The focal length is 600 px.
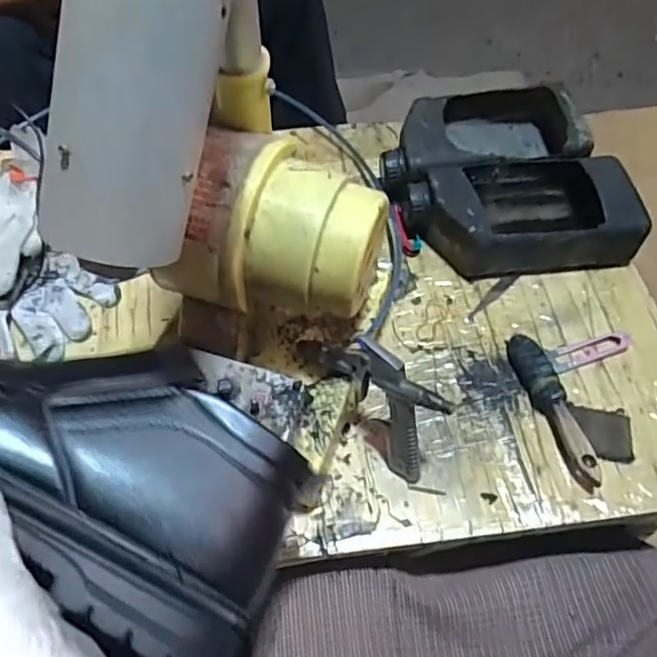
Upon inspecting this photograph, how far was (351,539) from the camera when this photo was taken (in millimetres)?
471

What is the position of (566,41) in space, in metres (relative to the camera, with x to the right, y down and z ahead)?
(0.682, -0.823, 1.720)

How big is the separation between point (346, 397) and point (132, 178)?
276 mm

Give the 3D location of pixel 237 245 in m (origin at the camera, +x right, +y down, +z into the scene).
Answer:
(-0.057, -0.053, 0.380)

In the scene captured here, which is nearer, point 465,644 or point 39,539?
point 39,539

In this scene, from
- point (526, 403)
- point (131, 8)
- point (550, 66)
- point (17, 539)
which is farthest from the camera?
point (550, 66)

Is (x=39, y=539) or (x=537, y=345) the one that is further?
(x=537, y=345)

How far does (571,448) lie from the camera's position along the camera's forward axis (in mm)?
497

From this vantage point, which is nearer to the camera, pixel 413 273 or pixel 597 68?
pixel 413 273

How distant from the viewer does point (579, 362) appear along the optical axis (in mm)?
564

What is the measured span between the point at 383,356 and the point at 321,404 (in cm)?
6.7

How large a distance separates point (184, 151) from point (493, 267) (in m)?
0.404

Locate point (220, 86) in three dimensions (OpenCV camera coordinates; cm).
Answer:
(-7.0, -15.8, 39.1)

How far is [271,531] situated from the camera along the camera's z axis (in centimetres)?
33.6

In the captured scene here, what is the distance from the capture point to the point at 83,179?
24.4cm

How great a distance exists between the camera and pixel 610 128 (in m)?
1.703

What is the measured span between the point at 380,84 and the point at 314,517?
1.348 meters

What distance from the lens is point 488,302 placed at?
592mm

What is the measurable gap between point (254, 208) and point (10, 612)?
247mm

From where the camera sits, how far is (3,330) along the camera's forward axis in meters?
0.557

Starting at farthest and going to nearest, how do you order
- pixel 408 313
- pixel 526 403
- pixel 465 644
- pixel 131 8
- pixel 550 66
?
pixel 550 66, pixel 408 313, pixel 526 403, pixel 465 644, pixel 131 8

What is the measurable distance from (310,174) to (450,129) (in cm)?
38.5

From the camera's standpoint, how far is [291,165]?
0.400 meters
